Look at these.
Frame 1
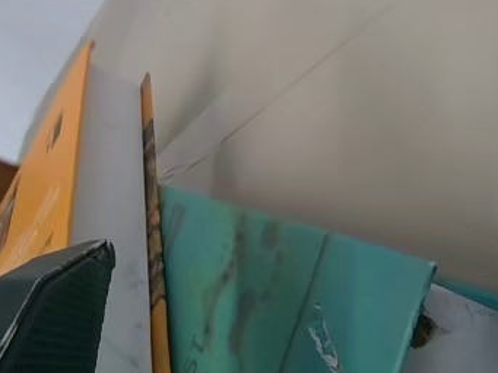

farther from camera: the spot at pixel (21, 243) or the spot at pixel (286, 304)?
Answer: The spot at pixel (21, 243), I'd say.
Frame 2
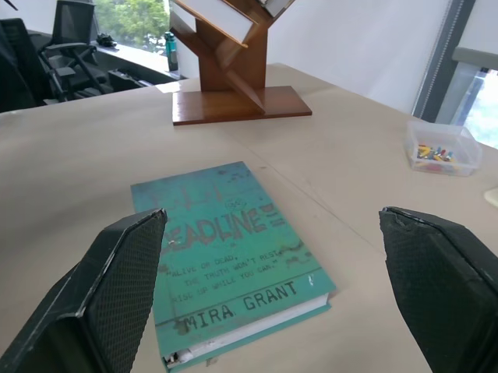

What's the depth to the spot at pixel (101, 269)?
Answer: That's 6.4 cm.
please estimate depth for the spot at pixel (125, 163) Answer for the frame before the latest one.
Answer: It's roughly 19.5 cm from the lens.
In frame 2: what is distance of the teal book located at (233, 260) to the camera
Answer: 32.3 cm.
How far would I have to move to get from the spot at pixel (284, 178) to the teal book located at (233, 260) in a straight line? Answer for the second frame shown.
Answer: About 20.0 cm.
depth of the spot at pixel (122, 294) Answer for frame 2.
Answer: Roughly 6.9 cm.
